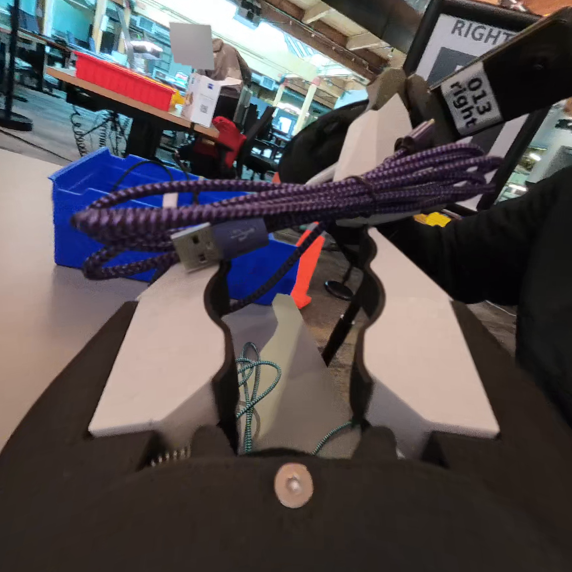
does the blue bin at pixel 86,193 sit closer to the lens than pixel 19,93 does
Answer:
yep
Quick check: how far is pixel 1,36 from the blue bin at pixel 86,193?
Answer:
about 4.30 m
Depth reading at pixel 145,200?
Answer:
about 0.51 m
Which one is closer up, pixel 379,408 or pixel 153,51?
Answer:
pixel 379,408
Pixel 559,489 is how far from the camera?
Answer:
about 0.05 m
